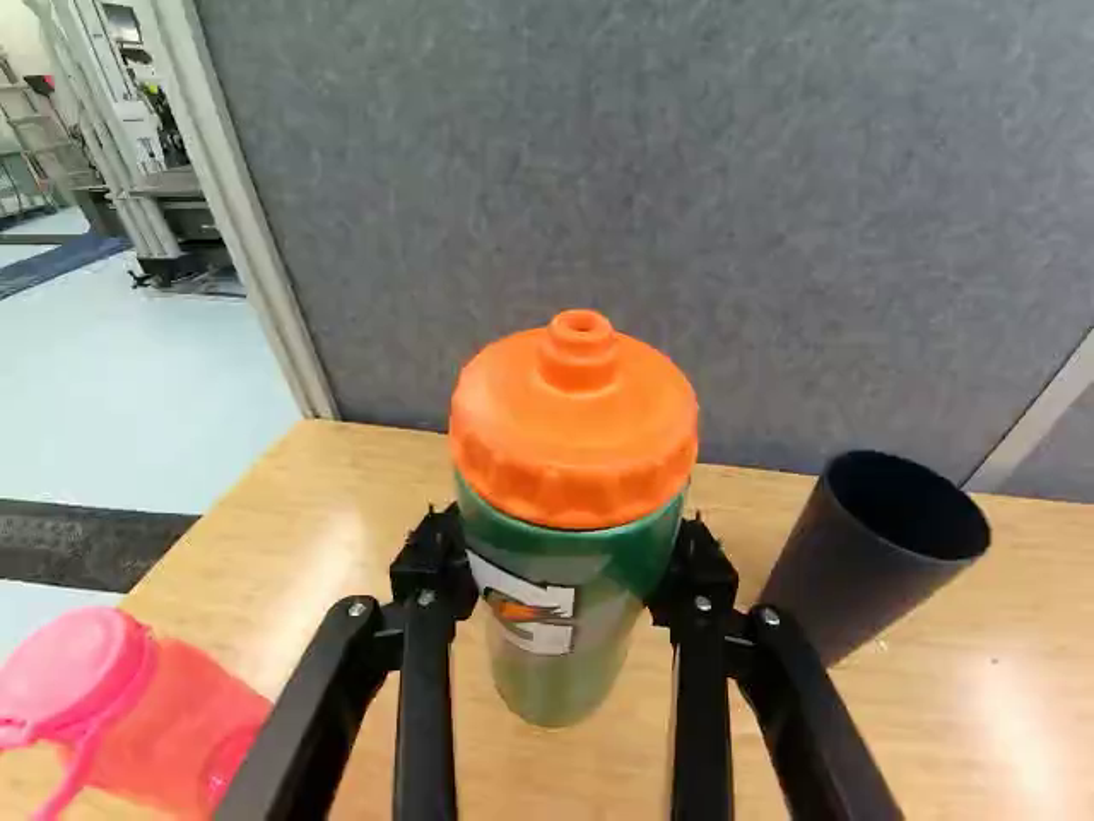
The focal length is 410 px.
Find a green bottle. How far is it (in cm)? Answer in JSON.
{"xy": [575, 419], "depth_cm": 9.6}
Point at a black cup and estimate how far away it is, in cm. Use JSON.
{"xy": [882, 512], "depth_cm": 29.3}
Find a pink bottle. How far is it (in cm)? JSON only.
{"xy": [149, 722], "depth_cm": 16.7}
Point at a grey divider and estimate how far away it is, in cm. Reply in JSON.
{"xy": [829, 200], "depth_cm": 34.5}
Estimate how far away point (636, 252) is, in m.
0.391
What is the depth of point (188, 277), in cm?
265.2
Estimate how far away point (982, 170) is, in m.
0.315
